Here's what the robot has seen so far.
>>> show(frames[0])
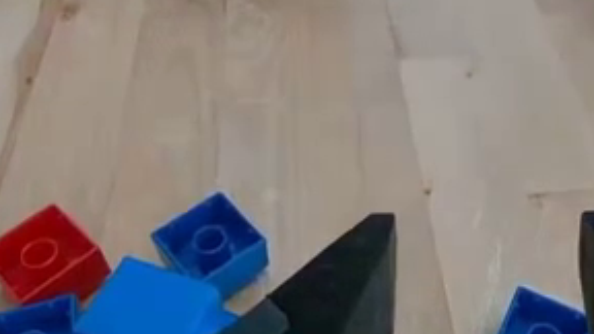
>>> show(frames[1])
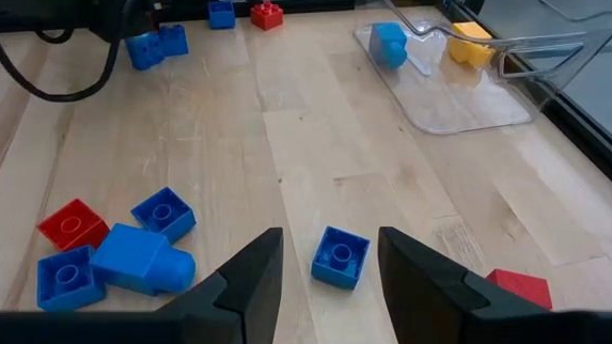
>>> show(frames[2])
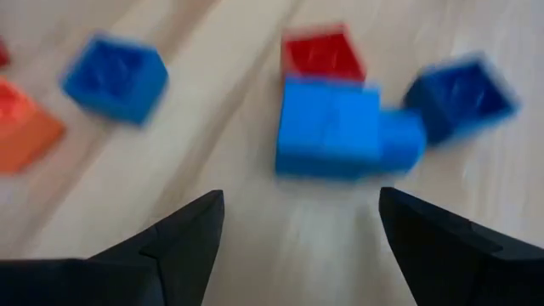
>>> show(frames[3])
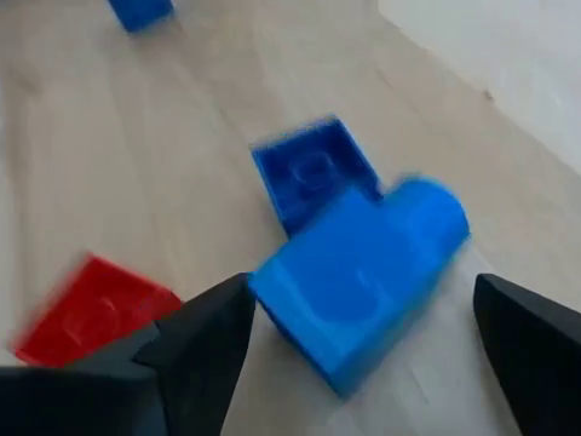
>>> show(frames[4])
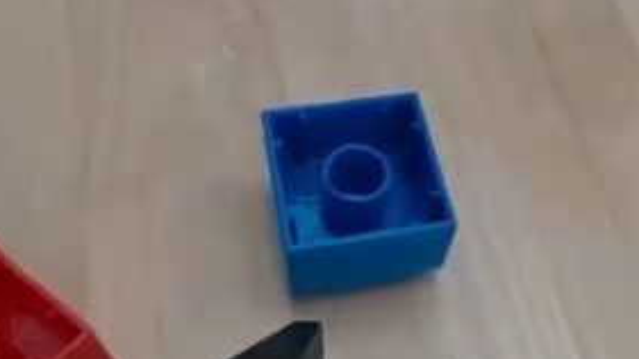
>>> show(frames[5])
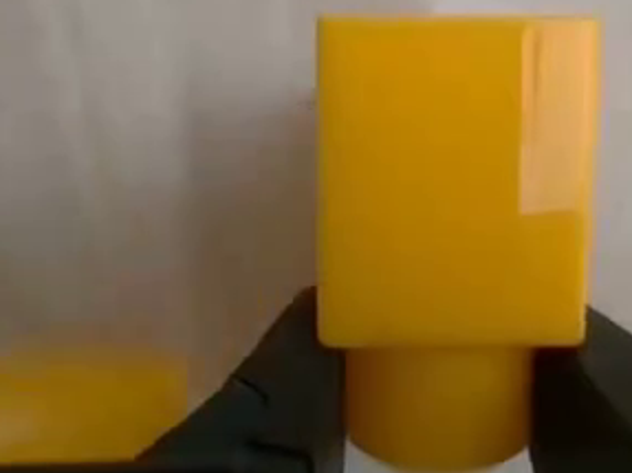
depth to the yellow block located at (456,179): 77mm.
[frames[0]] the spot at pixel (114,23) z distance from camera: 396mm.
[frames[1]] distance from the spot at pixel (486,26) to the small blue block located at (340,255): 401mm.
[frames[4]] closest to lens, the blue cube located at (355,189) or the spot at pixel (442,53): The blue cube located at (355,189).
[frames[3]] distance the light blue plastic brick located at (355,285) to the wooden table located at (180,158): 111mm.
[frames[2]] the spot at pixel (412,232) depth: 82mm.
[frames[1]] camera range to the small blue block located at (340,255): 242mm.
